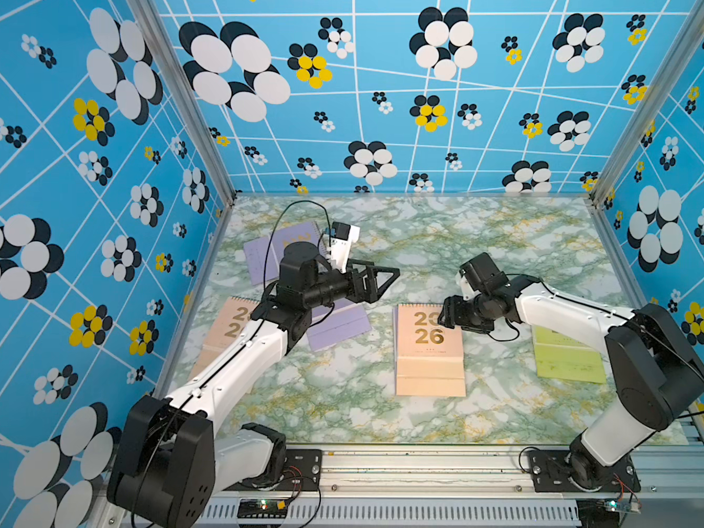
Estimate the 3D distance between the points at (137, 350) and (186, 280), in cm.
24.3
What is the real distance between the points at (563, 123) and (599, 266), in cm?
40.7
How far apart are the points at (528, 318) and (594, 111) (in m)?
0.697
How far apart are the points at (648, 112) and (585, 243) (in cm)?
37.4
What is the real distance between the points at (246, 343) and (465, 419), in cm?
51.2
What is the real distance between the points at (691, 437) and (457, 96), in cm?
93.3
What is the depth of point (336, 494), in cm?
73.6
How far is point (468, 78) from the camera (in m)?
0.968
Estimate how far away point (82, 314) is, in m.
0.692
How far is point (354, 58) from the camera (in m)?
0.935
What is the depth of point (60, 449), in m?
0.647
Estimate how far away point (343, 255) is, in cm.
71.3
